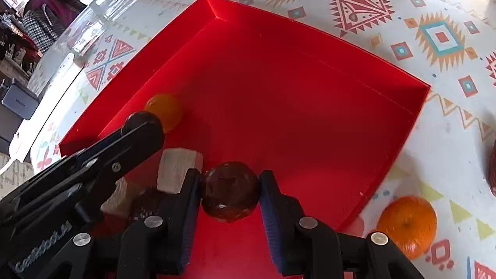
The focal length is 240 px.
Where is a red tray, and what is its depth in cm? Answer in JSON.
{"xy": [296, 65], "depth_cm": 19.0}
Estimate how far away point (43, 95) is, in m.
0.325
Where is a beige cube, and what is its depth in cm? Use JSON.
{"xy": [178, 169], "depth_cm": 15.2}
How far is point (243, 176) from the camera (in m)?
0.103
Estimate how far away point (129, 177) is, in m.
0.197
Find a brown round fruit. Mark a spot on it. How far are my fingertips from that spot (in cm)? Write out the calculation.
Where the fingertips would meet: at (229, 179), depth ≈ 12.9 cm
Brown round fruit: at (230, 190), depth ≈ 9.9 cm
Forward = object depth - fingertip depth = 9.9 - 12.9 = -3.0 cm
Right of the fingertips ≈ 0.0 cm
Down from the fingertips ≈ -0.4 cm
Straight-line distance = sqrt(forward^2 + right^2 + down^2) = sqrt((-3.0)^2 + 0.0^2 + (-0.4)^2) = 3.0 cm
